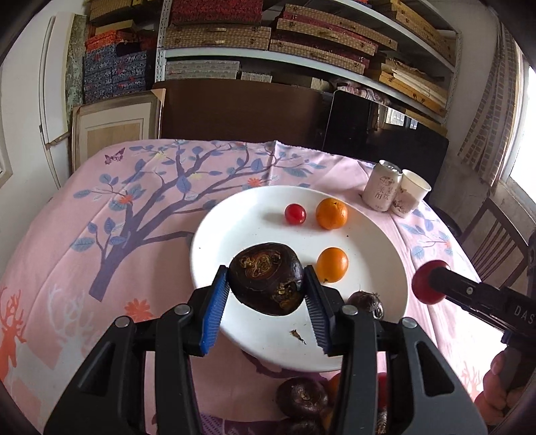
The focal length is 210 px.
Query: Depth of the orange @ <332, 212> from the viewer?
Result: 27 centimetres.
Query: Can I get the width of the cherry tomato @ <294, 213>?
Result: 3 centimetres.
Query: What's the distance from my viewpoint to the cherry tomato @ <294, 213>?
Result: 28 centimetres.
Query: Could you estimate how far the white plate @ <250, 218> is from the camera?
Result: 27 centimetres.
